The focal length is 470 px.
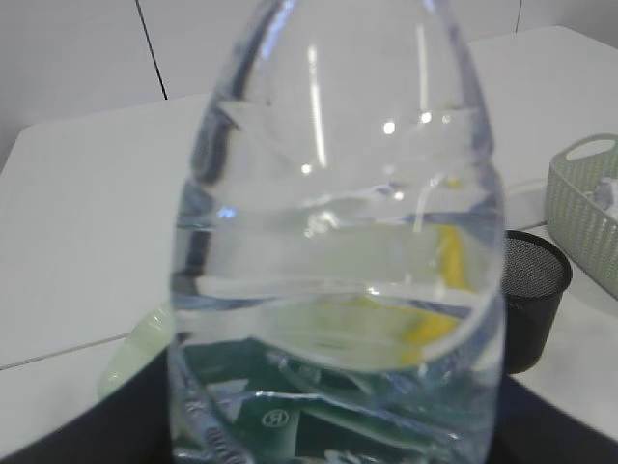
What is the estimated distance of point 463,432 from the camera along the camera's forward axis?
80mm

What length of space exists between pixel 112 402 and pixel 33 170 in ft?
2.743

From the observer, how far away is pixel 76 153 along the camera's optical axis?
0.823 meters

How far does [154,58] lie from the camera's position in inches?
35.69

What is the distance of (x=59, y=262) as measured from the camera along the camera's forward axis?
1.988ft

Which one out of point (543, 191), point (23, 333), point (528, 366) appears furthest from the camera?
point (543, 191)

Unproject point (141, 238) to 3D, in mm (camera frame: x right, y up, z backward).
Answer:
(-223, -30, -631)

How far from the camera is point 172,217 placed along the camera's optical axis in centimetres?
66.1

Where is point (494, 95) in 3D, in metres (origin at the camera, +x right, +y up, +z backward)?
(0.337, 0.220, -0.871)

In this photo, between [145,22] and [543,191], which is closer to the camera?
[543,191]

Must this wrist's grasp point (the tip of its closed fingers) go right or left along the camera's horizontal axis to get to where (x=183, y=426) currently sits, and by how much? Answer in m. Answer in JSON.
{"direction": "left", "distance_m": 0.024}

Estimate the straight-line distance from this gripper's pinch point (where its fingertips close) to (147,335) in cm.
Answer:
36.2

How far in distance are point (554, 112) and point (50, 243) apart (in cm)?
80.2

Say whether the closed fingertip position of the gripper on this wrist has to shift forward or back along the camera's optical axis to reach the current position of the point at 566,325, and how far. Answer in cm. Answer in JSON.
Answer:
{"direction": "forward", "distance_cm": 35.4}

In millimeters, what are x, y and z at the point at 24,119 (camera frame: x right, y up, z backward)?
(-542, 183, -912)

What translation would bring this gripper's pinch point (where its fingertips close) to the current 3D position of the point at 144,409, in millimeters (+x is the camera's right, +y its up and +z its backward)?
(-28, 1, 45)

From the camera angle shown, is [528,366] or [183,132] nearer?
[528,366]

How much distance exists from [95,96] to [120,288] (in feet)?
1.694

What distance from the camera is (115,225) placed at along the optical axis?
2.157 ft

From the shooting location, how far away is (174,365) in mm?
91

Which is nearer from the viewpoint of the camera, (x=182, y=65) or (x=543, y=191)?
(x=543, y=191)

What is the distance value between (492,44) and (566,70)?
0.606 feet

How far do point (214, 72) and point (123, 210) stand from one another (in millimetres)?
395

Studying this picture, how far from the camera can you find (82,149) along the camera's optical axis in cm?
83.4

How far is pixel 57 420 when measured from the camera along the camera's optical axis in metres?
0.436

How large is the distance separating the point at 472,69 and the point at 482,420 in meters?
0.908

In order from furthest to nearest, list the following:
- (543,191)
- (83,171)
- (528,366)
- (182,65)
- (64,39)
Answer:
(182,65), (64,39), (83,171), (543,191), (528,366)
